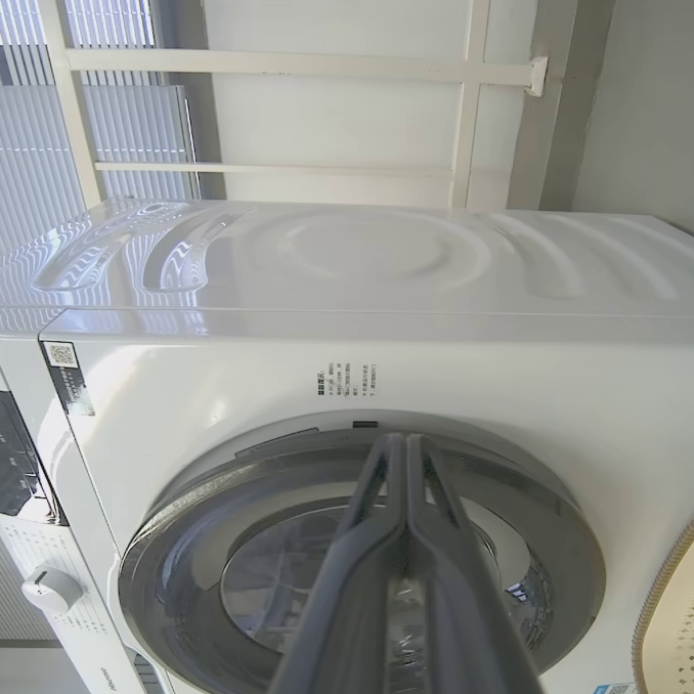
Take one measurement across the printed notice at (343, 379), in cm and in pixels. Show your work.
Actual size ≈ 4.7 cm
Edge pixels: (316, 379), (379, 379)
Size in pixels = 379 − 316 = 63 px
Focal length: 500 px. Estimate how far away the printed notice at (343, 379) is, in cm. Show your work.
Distance from the camera = focal length × actual size ÷ size in pixels = 500 × 4.7 ÷ 63 = 37.3 cm
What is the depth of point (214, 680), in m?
0.536
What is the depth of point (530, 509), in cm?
40.2
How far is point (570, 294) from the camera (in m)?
0.453
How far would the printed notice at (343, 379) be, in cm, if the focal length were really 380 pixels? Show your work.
Distance from the camera = focal length × actual size ÷ size in pixels = 380 × 4.7 ÷ 63 = 28.3 cm
